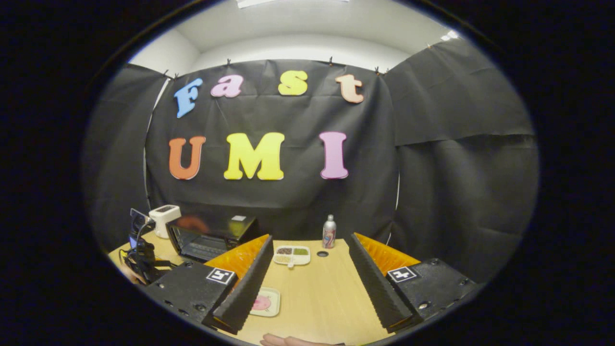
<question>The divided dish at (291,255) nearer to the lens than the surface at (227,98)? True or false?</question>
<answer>True</answer>
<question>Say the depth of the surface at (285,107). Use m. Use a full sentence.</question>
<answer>Relative to the camera, the surface at (285,107) sits at a depth of 0.847 m.</answer>
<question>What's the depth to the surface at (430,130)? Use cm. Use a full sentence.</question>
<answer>Looking through the camera, the surface at (430,130) is about 59.5 cm away.</answer>
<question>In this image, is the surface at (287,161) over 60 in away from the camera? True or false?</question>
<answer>False</answer>
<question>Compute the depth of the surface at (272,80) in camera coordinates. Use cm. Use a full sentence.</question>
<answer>The surface at (272,80) appears at a camera distance of 83.3 cm.</answer>
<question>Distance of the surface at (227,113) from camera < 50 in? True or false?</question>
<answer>True</answer>
